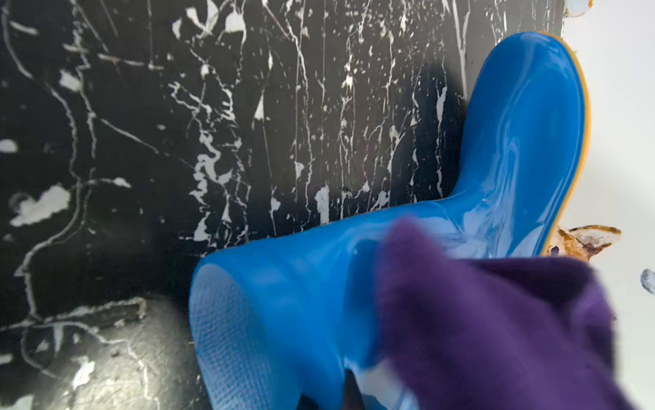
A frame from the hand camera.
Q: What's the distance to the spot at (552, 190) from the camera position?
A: ~8.5 in
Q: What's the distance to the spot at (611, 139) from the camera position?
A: ~18.9 in
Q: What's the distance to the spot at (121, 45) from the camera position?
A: ~4.0 in
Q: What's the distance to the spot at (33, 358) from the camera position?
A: ~3.6 in
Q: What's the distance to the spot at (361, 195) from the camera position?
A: ~7.3 in
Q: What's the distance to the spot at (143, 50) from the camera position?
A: ~4.1 in
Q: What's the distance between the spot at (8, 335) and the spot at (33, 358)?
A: ~0.4 in
